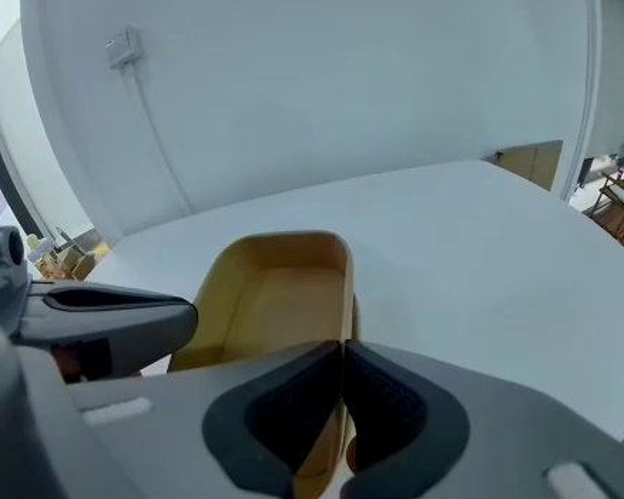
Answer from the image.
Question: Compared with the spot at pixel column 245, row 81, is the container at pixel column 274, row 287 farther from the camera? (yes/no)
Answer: no

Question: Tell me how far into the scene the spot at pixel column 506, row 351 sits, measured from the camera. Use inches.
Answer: 5.7 inches from the camera.

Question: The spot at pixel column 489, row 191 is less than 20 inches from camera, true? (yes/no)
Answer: yes

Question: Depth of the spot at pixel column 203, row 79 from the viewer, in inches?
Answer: The camera is 16.4 inches from the spot at pixel column 203, row 79.

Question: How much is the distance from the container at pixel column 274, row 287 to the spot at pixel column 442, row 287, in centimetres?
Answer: Approximately 18.9 centimetres.

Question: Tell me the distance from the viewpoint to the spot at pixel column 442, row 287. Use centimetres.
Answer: I'd say 22.3 centimetres.

